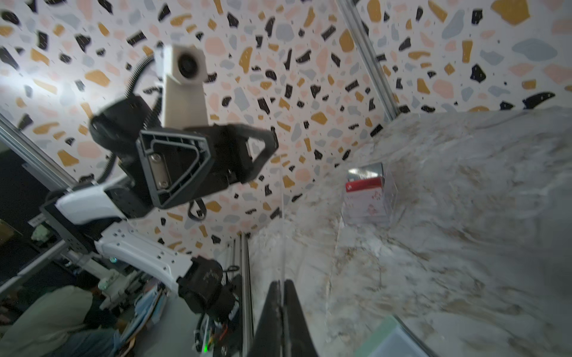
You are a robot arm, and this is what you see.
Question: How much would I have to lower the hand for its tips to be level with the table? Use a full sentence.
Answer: The tool tip's height over the table is 25.1 centimetres.

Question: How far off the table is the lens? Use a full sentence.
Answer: The lens's height over the table is 31.9 centimetres.

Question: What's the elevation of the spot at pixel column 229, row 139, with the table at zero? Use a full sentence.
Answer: Measured up from the table, the spot at pixel column 229, row 139 is at 31.0 centimetres.

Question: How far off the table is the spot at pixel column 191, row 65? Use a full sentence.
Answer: The spot at pixel column 191, row 65 is 38.4 centimetres above the table.

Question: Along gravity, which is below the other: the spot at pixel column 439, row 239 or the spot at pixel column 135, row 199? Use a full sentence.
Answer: Of the spot at pixel column 439, row 239 and the spot at pixel column 135, row 199, the spot at pixel column 439, row 239 is lower.

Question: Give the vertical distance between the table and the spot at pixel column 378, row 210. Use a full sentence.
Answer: Measured up from the table, the spot at pixel column 378, row 210 is at 1.6 centimetres.

